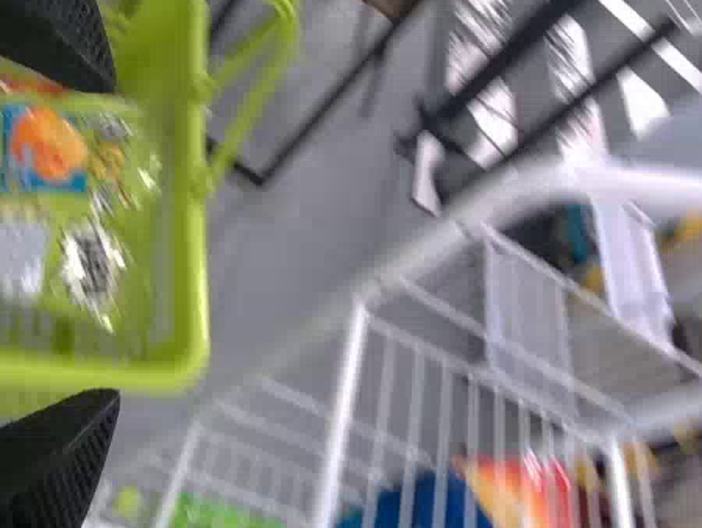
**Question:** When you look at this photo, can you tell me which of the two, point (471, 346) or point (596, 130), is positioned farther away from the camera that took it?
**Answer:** point (596, 130)

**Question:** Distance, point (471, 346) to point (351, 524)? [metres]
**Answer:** 1.44 metres

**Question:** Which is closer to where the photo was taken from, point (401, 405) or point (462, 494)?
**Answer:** point (462, 494)

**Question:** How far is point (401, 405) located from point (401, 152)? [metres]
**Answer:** 0.95 metres

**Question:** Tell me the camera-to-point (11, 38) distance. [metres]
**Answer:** 0.13 metres

